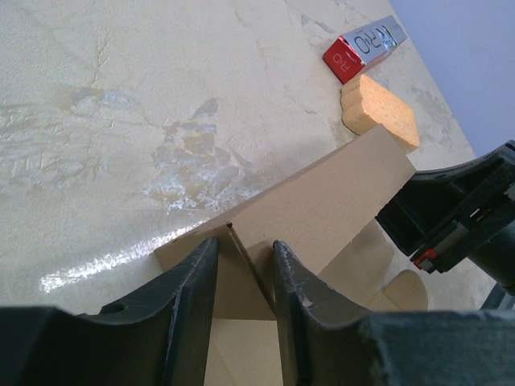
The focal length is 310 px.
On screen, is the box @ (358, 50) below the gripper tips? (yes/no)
No.
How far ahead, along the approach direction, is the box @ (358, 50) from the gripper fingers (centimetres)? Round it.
The approach depth from the fingertips to the box @ (358, 50) is about 31cm.
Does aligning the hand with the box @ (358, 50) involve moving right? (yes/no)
yes
